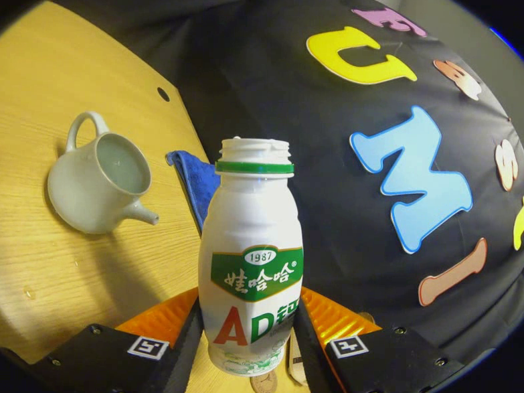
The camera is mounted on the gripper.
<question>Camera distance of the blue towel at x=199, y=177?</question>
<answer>378 mm</answer>
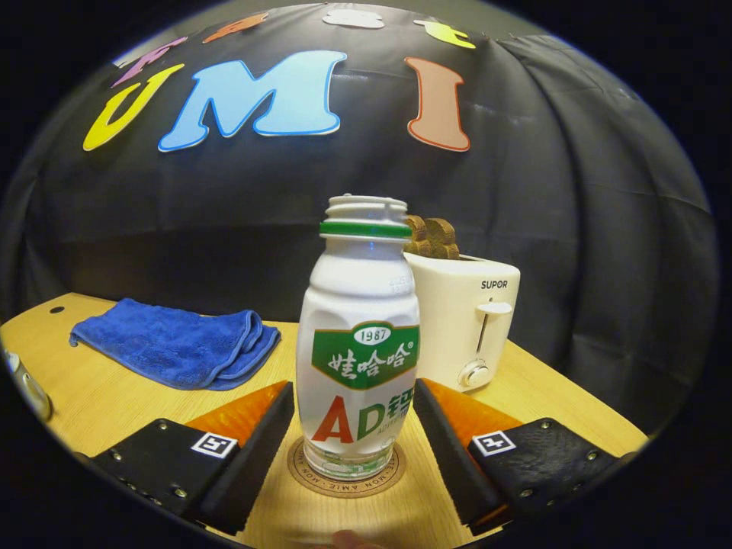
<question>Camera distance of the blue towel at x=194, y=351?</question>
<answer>248 mm</answer>
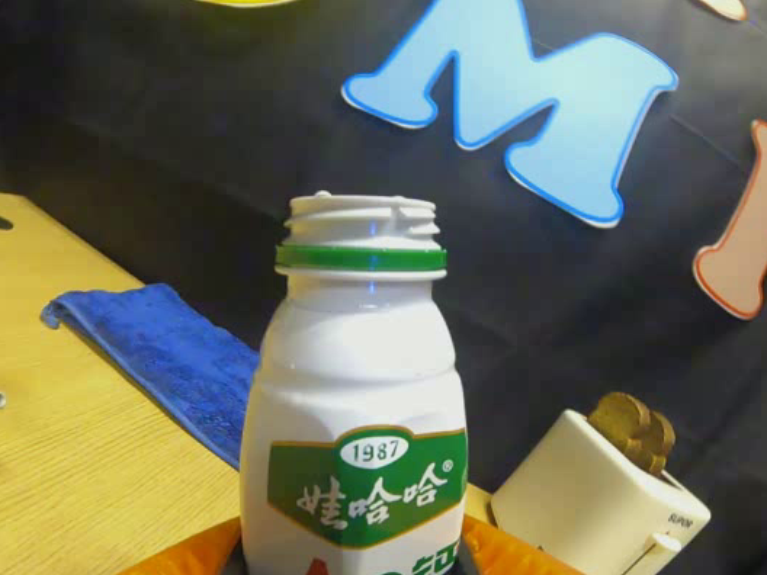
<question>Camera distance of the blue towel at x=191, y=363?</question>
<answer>418 mm</answer>
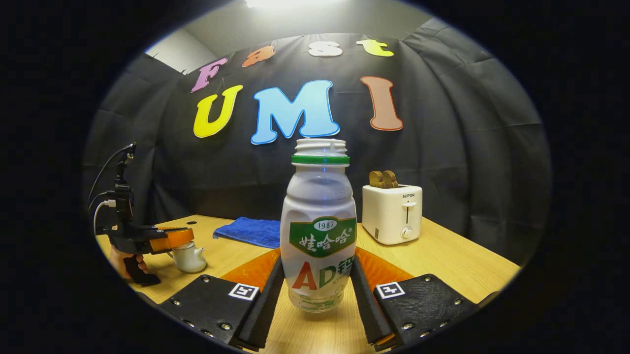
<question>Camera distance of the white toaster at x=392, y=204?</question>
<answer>330 mm</answer>
